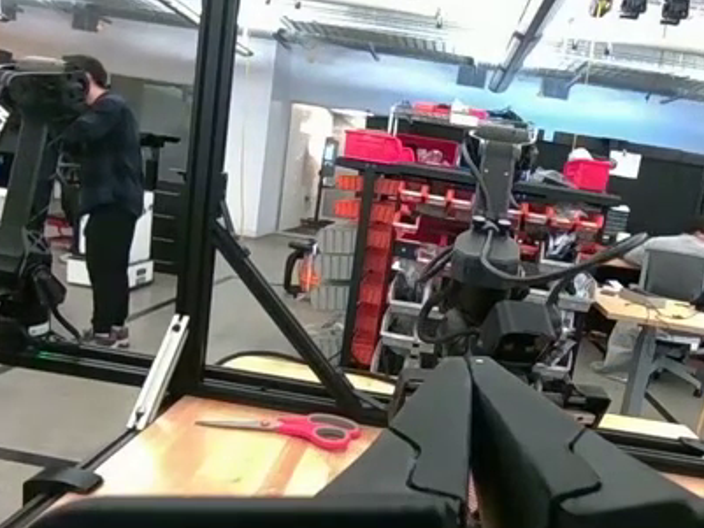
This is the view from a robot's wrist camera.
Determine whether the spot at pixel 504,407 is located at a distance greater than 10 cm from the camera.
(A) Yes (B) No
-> B
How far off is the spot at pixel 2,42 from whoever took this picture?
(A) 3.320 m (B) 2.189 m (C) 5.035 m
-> C
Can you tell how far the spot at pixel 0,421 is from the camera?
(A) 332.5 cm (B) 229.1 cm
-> B
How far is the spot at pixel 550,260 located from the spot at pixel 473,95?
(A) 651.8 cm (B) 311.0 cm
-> B
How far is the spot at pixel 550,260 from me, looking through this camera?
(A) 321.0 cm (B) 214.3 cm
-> B
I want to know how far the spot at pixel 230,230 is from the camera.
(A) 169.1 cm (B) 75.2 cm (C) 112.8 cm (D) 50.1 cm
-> B
